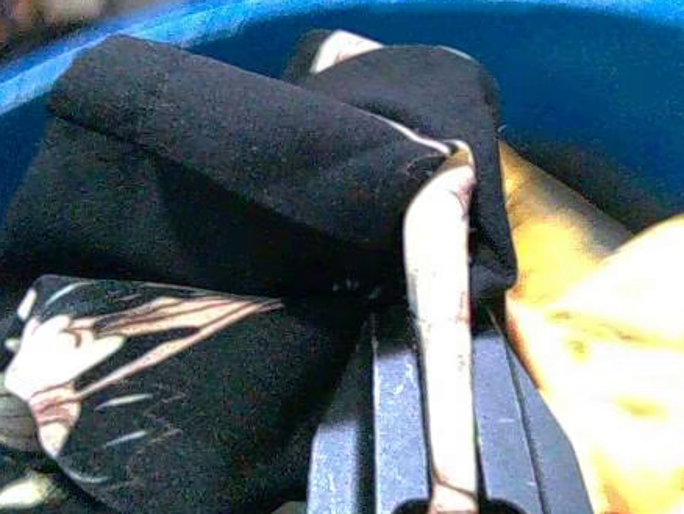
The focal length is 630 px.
> So how far away from us is the black flowered garment at (214,260) in this picture? Roughly is fine. Answer in a sentence.
The black flowered garment at (214,260) is at a depth of 10 centimetres.
> Need depth of the spot at (350,400) from the camera. Roughly is fine. Answer in a sentence.
Seen from the camera, the spot at (350,400) lies at a depth of 8 centimetres.
> Give an estimate of the distance between the spot at (260,436) and the black flowered garment at (214,260). Roughly is fine. Answer in a sentence.
The segment joining the spot at (260,436) and the black flowered garment at (214,260) has a length of 3 centimetres.
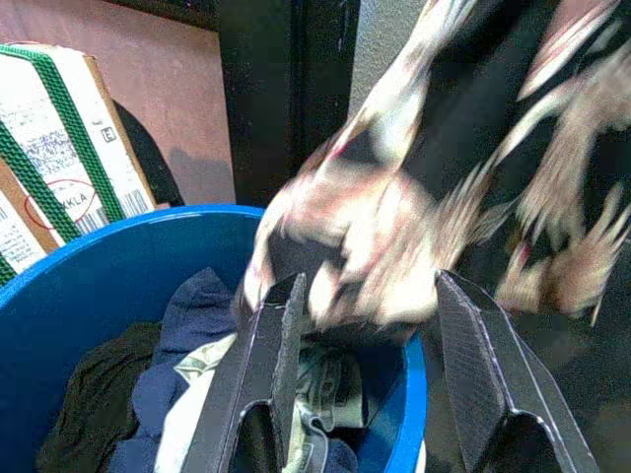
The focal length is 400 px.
> So how far away from us is the spot at (299,112) in this picture? Roughly is fine. Tell me briefly.
The spot at (299,112) is at a depth of 40 centimetres.
> Need depth of the spot at (296,105) from the camera. Roughly is fine. Answer in a sentence.
Seen from the camera, the spot at (296,105) lies at a depth of 39 centimetres.
> Give an estimate of the distance between the spot at (296,105) and the spot at (304,19). Roughly is fine. Answer in a sentence.
The segment joining the spot at (296,105) and the spot at (304,19) has a length of 8 centimetres.
